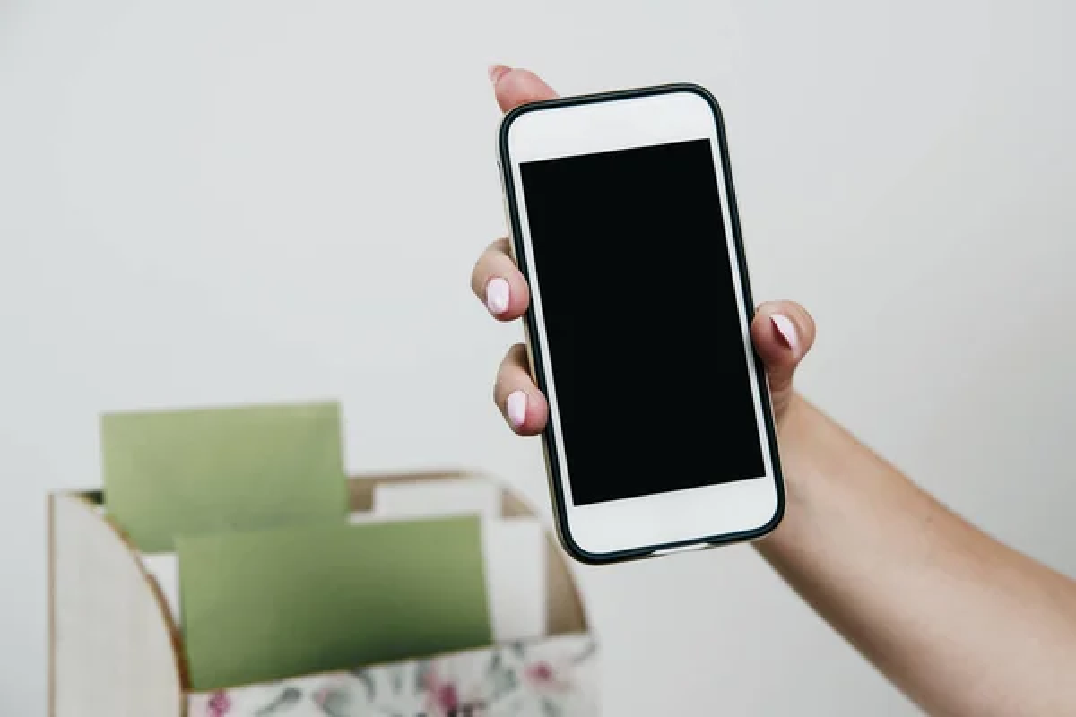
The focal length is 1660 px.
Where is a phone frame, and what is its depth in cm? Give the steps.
Location: (540, 355)
Endpoints: (594, 94), (669, 552)
Size in pixels = √((669 − 594)² + (552 − 94)²) = 464 px
Real size ≈ 14.4 cm
Distance = focal length × real size ÷ size in pixels = 1660 × 14.4 ÷ 464 = 51.5 cm
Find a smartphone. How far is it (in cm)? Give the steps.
Location: (641, 321)
Endpoints: (601, 95), (676, 551)
Size in pixels = √((676 − 601)² + (551 − 95)²) = 462 px
Real size ≈ 14.5 cm
Distance = focal length × real size ÷ size in pixels = 1660 × 14.5 ÷ 462 = 52.1 cm
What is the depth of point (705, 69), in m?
0.777
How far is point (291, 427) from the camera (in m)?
0.630
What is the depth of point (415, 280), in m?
0.741
